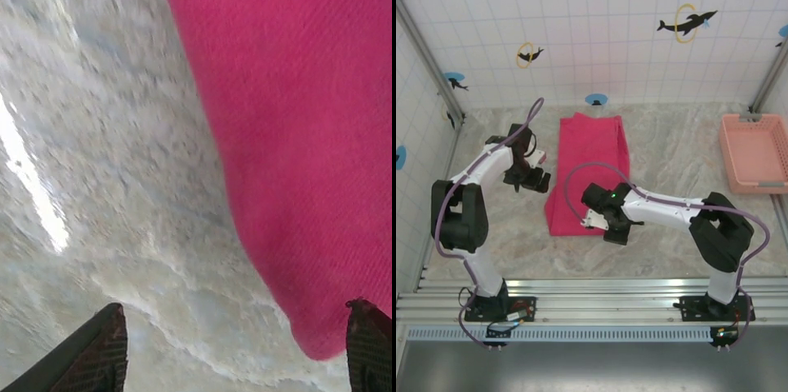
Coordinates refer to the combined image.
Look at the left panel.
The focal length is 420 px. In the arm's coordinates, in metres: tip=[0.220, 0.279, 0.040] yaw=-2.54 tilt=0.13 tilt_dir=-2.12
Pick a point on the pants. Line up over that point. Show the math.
Pants: pixel (362, 109)
Going straight down, the gripper lands at: (223, 242)
Error right in the picture ≈ 0.037 m
Error up in the picture ≈ 0.041 m
Picture right, in the arm's axes = (cos(yaw), sin(yaw)) = (cos(-2.54), sin(-2.54)) = (-0.824, -0.566)
Picture up, in the arm's axes = (-sin(yaw), cos(yaw)) = (0.566, -0.824)
Move = error right × picture right + error up × picture up = 0.037 × (-0.824, -0.566) + 0.041 × (0.566, -0.824) = (-0.007, -0.055) m
Goal = tip + move = (0.220, 0.279) + (-0.007, -0.055) = (0.213, 0.224) m
Distance to move = √((-0.007)² + (-0.055)²) = 0.055 m
Lined up already (within 0.02 m)? 0.055 ≥ 0.02, so no
